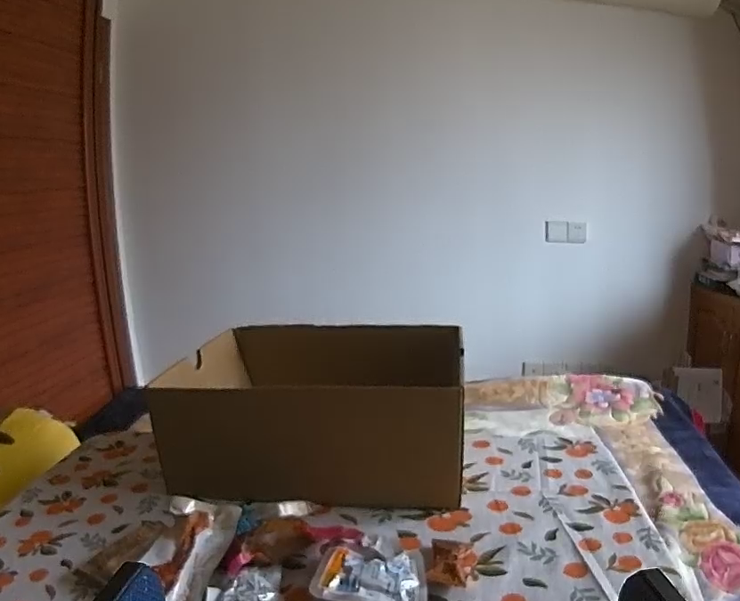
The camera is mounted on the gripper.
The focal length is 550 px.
Operator: Figure out whether the floral blanket at pixel <719, 533> or the spot at pixel <528, 304> is nearer the camera.
Robot: Comparing how far the spot at pixel <528, 304> and the floral blanket at pixel <719, 533> are from the camera, the nearer is the floral blanket at pixel <719, 533>.
Operator: Please tell me the depth of the spot at pixel <544, 81> as seen from the camera.
Robot: The picture puts the spot at pixel <544, 81> at a depth of 6.7 ft.
Operator: Distance of the spot at pixel <248, 188> from the lens?
Robot: The estimated depth of the spot at pixel <248, 188> from the camera is 7.5 ft.
Operator: For this image, determine the depth of the spot at pixel <369, 185>.
Robot: By my estimate, the spot at pixel <369, 185> is 7.3 ft from the camera.
Operator: Tell me how far into the scene the spot at pixel <360, 242> sits, measured from the camera.
Robot: The spot at pixel <360, 242> sits 7.4 ft from the camera.
